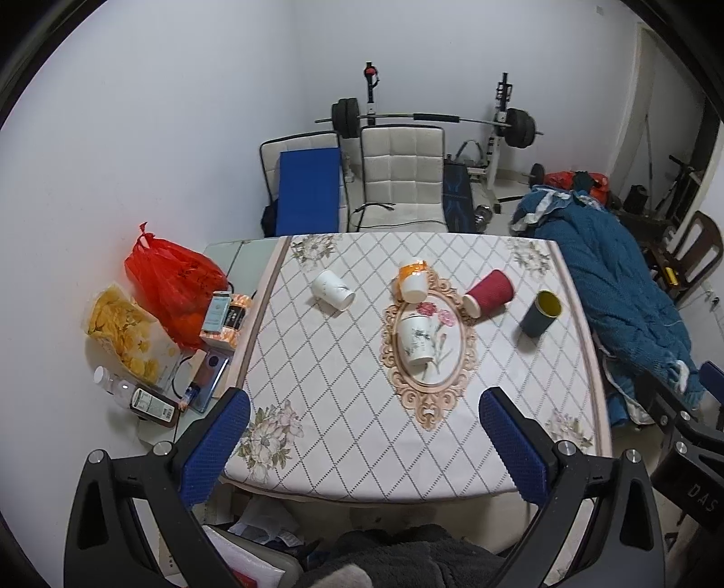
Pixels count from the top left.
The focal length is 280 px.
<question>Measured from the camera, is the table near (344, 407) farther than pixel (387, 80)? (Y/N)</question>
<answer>N.</answer>
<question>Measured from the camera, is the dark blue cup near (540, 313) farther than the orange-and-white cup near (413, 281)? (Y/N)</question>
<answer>N.</answer>
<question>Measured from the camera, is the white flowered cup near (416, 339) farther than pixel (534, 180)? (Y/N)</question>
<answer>N.</answer>
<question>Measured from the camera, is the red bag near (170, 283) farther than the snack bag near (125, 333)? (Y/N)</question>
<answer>Y.</answer>
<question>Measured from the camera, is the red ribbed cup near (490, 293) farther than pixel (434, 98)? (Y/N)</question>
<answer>N.</answer>
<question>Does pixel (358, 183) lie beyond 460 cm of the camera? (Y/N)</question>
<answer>N.</answer>
